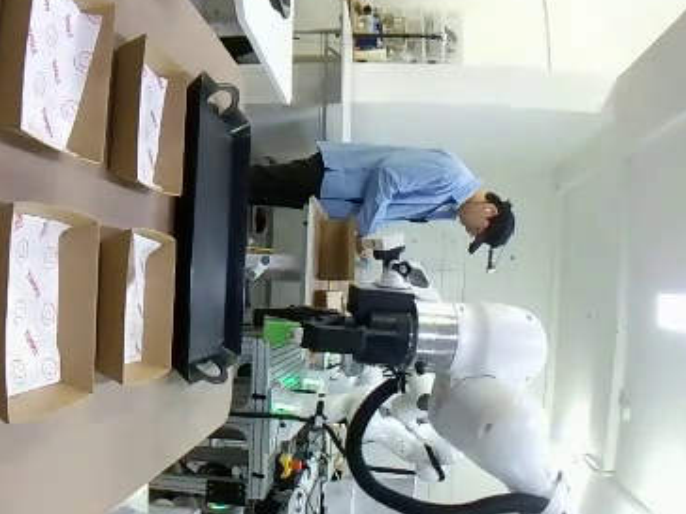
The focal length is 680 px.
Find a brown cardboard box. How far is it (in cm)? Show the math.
Location: (78, 241)
Endpoints: (32, 416), (39, 205)
Size in the image = sqrt((39 - 32)**2 + (416 - 205)**2) = 211 px
Physical size ~ 15.7 cm
Depth = focal length * physical size / size in the image = 680 * 15.7 / 211 = 50.6 cm
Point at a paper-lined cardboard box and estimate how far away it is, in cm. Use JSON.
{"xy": [53, 53], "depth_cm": 49.0}
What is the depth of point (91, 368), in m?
0.547
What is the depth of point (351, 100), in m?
4.150
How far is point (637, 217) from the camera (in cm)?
370.1
